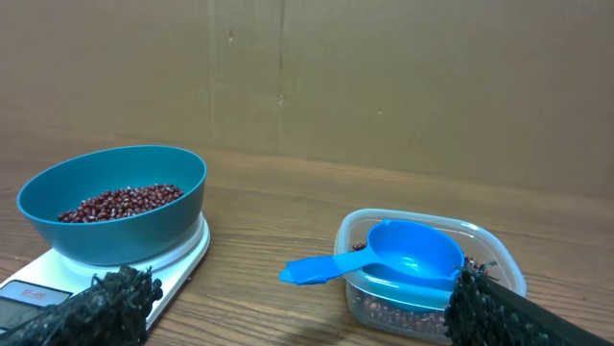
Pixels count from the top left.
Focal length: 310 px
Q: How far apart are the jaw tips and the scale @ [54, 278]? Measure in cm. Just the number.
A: 32.0
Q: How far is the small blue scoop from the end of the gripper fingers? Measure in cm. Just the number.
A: 26.0
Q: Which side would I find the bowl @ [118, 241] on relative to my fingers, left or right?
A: left
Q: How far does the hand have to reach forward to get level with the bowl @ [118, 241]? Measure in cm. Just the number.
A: 14.2
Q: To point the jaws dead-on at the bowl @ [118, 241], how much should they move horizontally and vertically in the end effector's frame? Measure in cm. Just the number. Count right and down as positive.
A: [-16.0, 9.3]
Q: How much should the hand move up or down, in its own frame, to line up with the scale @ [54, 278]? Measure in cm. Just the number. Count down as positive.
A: 14.5
